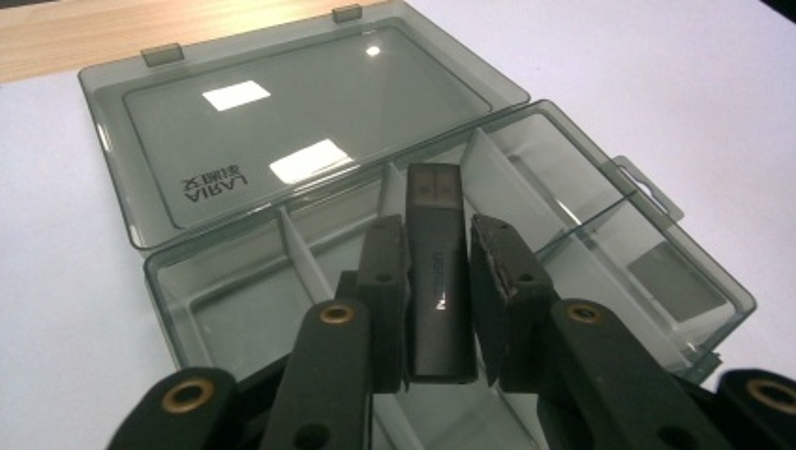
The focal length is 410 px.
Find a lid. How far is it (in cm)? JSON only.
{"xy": [239, 117], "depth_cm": 22.5}
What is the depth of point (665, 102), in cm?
29.2
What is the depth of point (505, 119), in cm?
19.9
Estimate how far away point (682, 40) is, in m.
0.337
